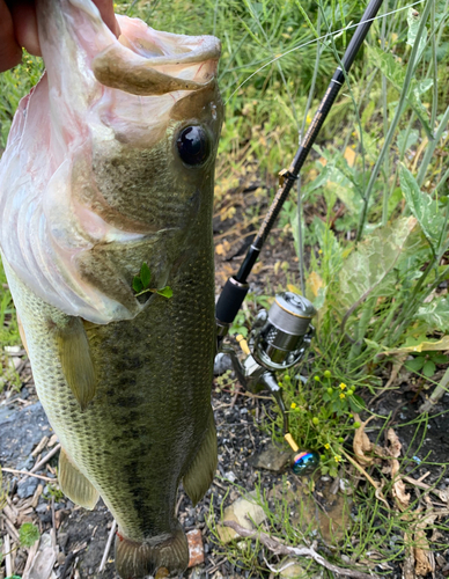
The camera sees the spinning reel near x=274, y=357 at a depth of 0.394 m.
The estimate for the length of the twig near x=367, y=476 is 0.055 m.
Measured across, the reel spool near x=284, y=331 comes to 0.040 m.
